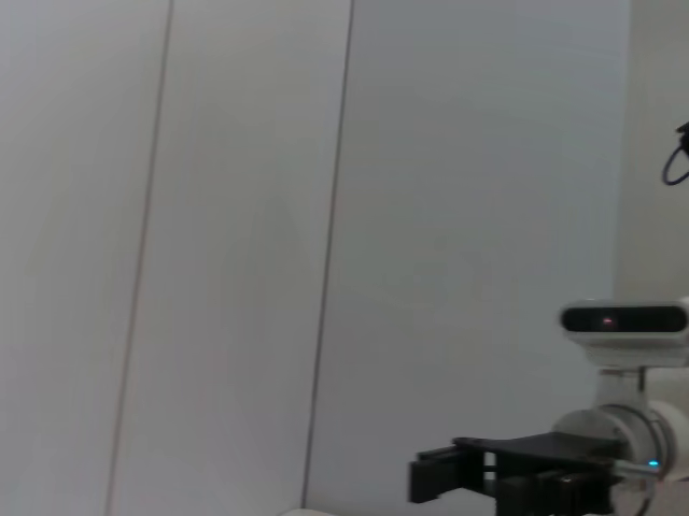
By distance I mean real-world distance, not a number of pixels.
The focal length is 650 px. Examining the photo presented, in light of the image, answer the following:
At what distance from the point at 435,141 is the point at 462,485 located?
59.9 centimetres

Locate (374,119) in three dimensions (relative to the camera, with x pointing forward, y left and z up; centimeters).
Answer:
(93.4, -5.2, 20.2)

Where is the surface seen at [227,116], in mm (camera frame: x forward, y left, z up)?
(694, 116, 153)

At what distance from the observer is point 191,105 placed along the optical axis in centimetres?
63.8

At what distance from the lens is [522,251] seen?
86.7 cm

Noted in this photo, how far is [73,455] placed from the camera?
1.723 ft

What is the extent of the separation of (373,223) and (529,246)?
0.212 metres

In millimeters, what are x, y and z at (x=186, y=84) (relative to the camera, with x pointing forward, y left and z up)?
(631, 144, 170)

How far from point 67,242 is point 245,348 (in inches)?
11.17

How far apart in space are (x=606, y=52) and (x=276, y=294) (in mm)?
537

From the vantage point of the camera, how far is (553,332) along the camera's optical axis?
0.841 m

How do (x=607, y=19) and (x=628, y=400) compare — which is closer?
(x=628, y=400)

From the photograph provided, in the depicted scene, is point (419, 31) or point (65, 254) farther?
point (419, 31)

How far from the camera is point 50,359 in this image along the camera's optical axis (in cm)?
50.1

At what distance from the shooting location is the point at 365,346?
0.902 metres

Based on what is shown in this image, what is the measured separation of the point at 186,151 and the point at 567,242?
0.502 meters

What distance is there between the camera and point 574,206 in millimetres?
860

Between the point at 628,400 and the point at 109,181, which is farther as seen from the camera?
the point at 109,181

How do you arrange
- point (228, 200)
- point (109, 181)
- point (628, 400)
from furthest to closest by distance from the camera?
point (228, 200) → point (109, 181) → point (628, 400)

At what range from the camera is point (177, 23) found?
2.018ft

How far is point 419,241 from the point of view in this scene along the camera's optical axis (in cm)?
90.2

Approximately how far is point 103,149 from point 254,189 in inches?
9.11

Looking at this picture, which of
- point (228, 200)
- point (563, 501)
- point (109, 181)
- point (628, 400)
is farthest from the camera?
point (228, 200)
